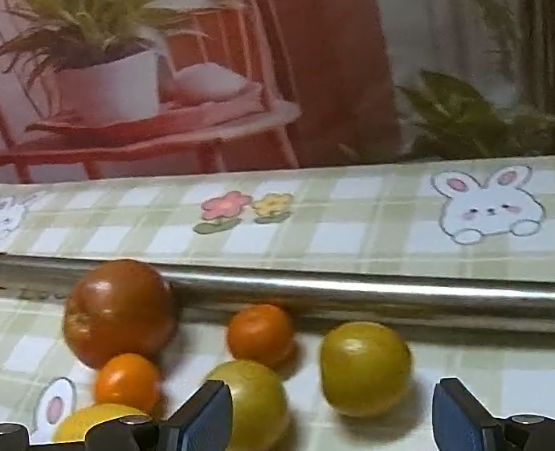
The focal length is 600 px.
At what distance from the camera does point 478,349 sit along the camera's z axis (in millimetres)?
299

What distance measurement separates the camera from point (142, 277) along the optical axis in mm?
341

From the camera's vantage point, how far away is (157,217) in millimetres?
492

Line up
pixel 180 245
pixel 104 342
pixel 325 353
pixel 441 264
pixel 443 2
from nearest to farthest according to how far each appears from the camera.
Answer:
pixel 325 353
pixel 104 342
pixel 441 264
pixel 180 245
pixel 443 2

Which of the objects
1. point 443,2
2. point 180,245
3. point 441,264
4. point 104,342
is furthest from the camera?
point 443,2

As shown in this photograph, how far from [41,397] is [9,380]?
1.51 inches

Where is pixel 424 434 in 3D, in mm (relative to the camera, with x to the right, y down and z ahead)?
(69, 100, 270)

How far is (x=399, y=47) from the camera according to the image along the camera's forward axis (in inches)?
23.52

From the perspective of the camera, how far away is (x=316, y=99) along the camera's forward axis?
66.0 centimetres

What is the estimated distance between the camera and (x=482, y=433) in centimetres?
9.8

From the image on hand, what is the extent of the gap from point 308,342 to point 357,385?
0.239ft

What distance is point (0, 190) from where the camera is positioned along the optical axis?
645 millimetres

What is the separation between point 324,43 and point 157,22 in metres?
0.186

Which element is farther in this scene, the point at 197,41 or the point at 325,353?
the point at 197,41

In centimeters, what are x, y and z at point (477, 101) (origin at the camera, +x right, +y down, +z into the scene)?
(21.1, -13.4, 61.0)

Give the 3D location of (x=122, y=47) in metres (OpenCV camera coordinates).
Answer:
(-0.182, -0.206, 0.663)

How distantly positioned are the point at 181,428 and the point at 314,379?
216 millimetres

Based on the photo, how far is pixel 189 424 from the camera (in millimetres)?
110

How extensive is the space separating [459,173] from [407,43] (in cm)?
21.6

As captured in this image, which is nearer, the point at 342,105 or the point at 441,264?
the point at 441,264

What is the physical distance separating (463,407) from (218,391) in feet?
0.176

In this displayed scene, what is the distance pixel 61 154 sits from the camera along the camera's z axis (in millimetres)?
787

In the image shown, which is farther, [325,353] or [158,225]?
[158,225]
